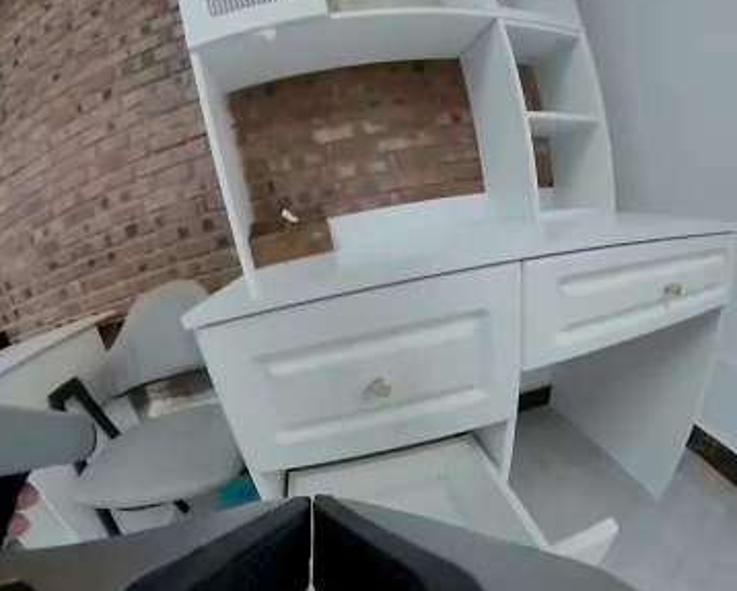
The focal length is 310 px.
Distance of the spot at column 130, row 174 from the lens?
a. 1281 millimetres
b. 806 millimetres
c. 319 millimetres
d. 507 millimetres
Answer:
b
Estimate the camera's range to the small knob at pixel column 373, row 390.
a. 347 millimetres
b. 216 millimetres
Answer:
a
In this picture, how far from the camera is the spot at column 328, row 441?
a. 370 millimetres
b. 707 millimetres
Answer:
a
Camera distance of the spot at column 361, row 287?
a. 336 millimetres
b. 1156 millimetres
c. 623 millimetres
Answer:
a
